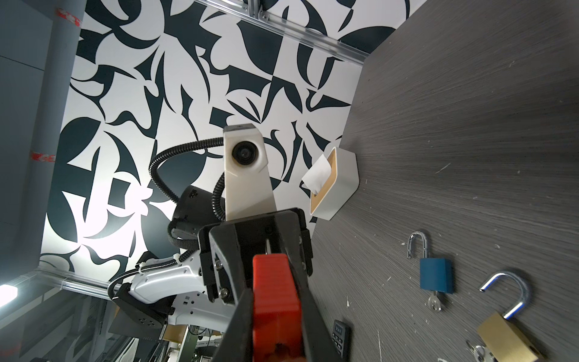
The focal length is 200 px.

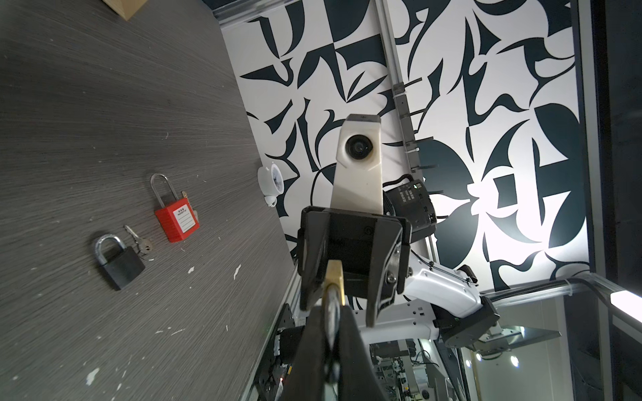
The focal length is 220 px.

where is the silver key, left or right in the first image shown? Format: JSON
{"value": "right"}
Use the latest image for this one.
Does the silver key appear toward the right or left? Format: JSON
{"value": "left"}
